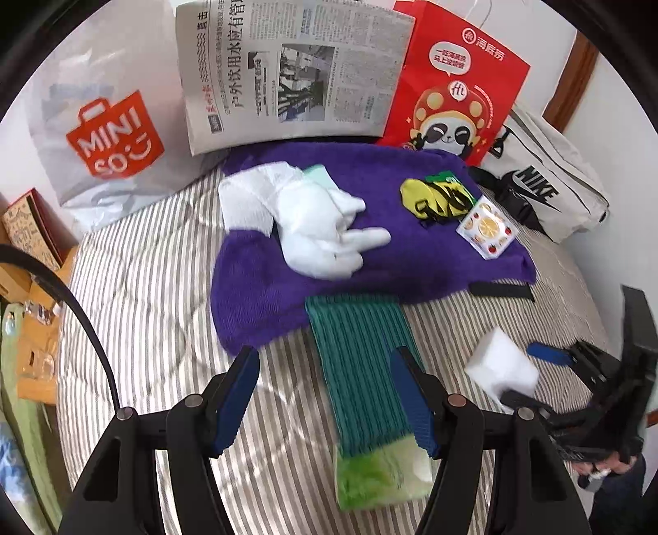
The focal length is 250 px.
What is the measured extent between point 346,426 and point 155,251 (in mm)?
243

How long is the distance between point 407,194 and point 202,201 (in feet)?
0.823

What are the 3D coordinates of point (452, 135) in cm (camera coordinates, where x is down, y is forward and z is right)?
(-24.2, 31.7, 20.6)

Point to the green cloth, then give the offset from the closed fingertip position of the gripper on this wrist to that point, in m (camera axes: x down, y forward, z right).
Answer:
(358, 371), offset (0.023, 0.035, 0.023)

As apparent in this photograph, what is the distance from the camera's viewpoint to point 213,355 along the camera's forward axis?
0.609ft

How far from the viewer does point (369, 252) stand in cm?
25.1

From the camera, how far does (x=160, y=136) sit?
0.568 feet

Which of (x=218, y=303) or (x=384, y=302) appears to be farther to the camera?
(x=384, y=302)

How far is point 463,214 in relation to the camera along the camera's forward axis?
0.915ft

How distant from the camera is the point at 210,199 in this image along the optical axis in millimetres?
267

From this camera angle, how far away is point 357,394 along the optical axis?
0.512ft

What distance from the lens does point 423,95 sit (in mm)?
259

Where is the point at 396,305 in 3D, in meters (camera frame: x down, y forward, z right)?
(0.017, 0.213, 0.062)

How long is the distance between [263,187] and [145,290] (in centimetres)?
15.4

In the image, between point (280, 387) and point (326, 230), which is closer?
point (280, 387)

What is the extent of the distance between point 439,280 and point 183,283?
9.44 inches

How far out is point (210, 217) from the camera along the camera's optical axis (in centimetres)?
25.3
